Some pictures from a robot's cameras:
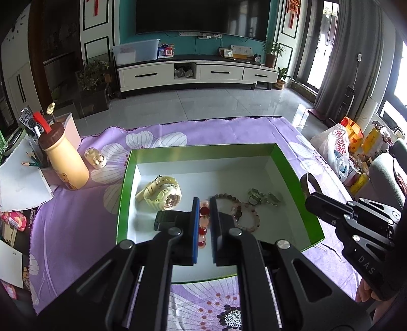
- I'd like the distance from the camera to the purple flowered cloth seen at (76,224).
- The purple flowered cloth seen at (76,224) sits about 204 millimeters away.
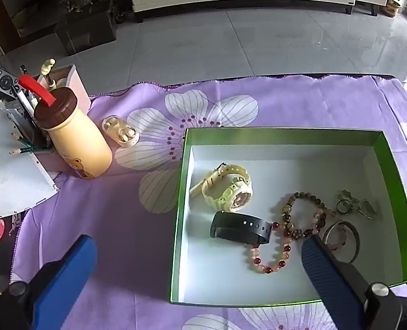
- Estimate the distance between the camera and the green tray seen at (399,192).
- It's roughly 245 millimeters from the lens.
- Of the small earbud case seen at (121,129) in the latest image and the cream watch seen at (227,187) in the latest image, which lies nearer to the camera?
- The cream watch, it seems.
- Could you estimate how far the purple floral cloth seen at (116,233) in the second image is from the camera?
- About 318 millimeters.
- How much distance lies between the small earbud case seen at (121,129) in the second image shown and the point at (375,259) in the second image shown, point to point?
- They're about 431 millimeters apart.
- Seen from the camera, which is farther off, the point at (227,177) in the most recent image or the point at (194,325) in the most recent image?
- the point at (227,177) in the most recent image
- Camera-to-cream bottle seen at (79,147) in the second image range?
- I'd say 314 millimeters.
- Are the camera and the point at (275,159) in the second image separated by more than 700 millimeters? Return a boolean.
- False
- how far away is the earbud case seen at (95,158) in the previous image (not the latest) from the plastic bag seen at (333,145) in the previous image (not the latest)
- Roughly 1230 millimeters.
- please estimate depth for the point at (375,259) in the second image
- About 263 millimeters from the camera.
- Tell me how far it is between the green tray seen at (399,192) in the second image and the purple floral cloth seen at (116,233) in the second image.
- About 375 millimeters.
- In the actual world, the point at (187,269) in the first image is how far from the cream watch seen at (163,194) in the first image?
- ~122 millimeters
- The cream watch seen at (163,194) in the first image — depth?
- It's about 230 millimeters away.
